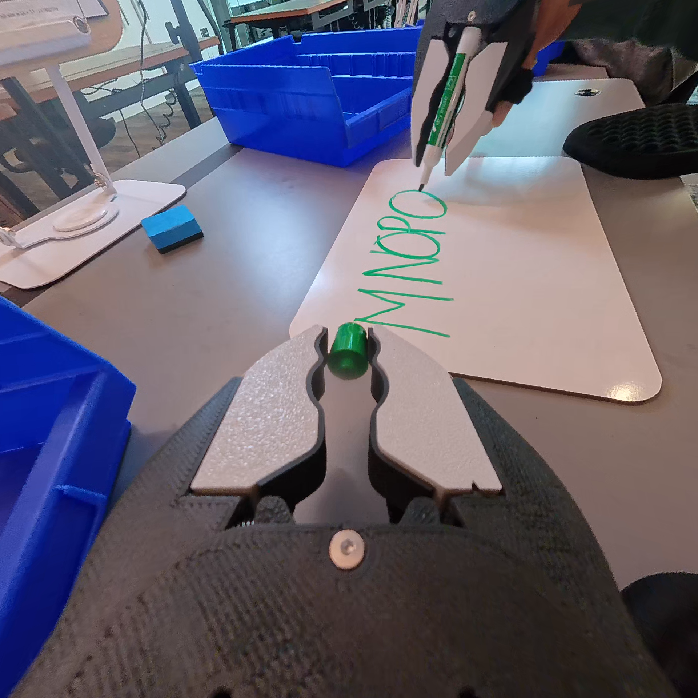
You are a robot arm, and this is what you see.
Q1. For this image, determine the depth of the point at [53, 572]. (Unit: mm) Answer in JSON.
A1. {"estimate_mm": 110}

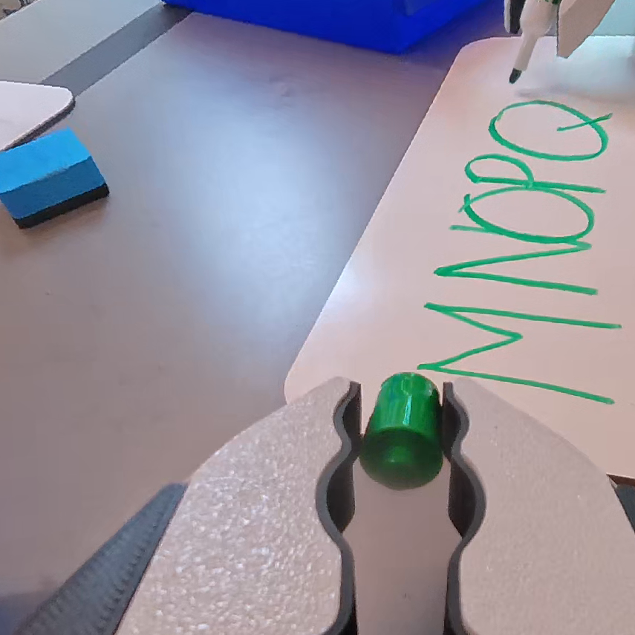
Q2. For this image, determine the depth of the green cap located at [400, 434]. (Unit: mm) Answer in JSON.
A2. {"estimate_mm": 120}

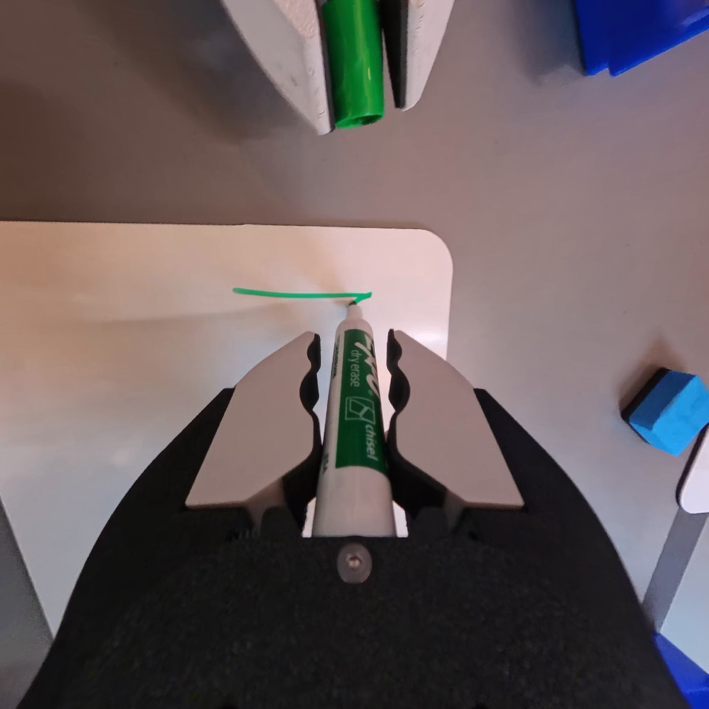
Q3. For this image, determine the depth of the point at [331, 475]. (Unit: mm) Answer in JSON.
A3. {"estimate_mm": 69}

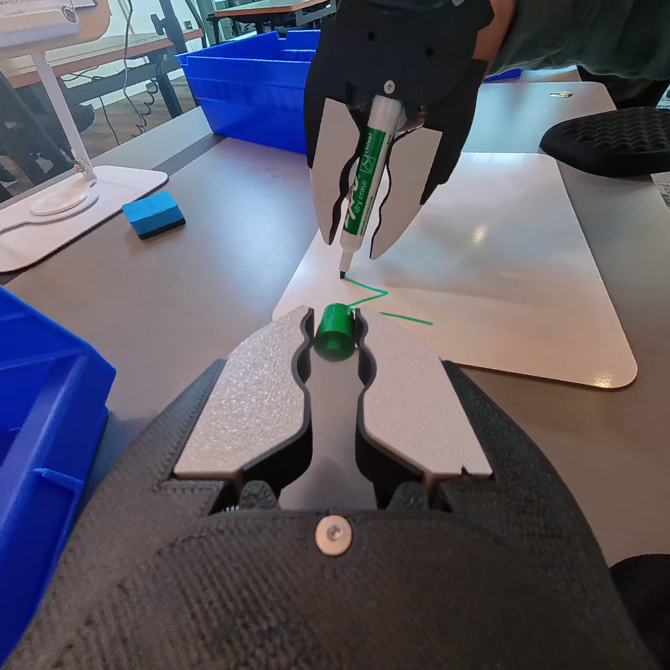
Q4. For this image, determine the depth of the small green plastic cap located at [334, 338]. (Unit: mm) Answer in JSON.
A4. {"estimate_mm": 125}

